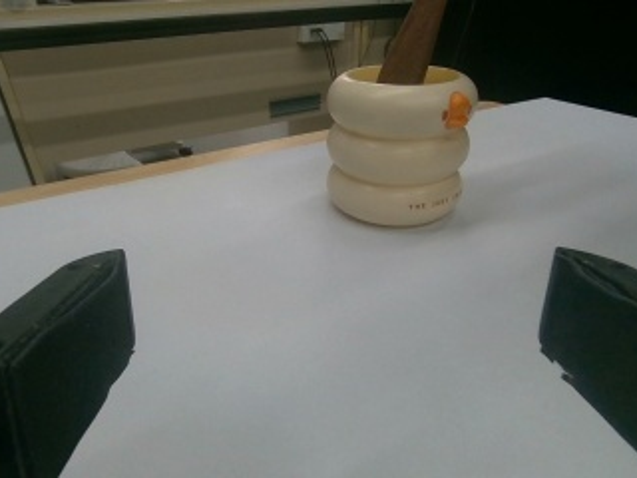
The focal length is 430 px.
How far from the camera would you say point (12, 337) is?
5.6cm

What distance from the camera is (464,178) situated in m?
0.393

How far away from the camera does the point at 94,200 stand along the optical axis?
35.3 centimetres

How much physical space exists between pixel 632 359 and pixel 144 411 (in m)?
0.170

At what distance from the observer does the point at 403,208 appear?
0.983 ft

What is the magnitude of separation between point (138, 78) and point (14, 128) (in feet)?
1.225

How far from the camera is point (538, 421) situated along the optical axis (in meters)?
0.178

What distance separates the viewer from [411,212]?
301mm

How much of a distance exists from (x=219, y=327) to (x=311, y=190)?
0.180 m

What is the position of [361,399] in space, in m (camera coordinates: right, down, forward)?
(0.018, 0.068, 0.185)

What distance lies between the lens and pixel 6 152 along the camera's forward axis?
114.3 centimetres

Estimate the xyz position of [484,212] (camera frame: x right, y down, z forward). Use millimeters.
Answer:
(125, -20, 335)

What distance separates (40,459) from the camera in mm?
59

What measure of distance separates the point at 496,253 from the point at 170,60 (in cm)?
128.6

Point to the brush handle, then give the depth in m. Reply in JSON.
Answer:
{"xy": [413, 40], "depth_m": 0.287}

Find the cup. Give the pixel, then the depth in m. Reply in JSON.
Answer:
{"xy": [399, 146], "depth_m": 0.283}

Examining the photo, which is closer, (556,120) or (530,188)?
(530,188)

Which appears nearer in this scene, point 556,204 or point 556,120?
point 556,204

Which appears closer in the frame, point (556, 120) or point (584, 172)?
point (584, 172)
